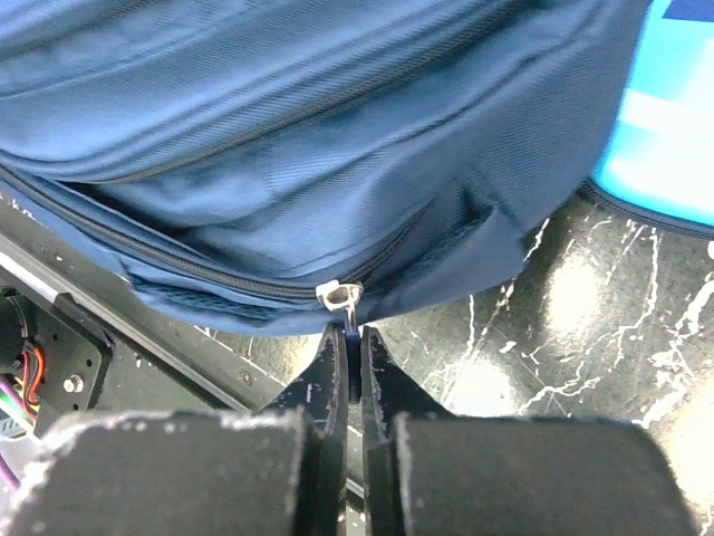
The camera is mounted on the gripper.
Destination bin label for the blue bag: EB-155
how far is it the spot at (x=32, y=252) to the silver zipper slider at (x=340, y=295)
Straight line: 14.0 inches.
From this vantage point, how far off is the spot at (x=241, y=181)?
Somewhere near 5.5 inches.
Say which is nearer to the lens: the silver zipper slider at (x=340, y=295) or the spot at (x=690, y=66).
Closer: the silver zipper slider at (x=340, y=295)
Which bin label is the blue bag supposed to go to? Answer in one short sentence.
The blue bag should go to bin EB-155.
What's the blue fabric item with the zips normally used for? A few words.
Carrying and storing things
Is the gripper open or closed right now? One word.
Closed
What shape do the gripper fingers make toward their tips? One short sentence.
They taper to a narrow point.
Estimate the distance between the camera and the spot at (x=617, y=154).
It's roughly 7.1 inches from the lens.
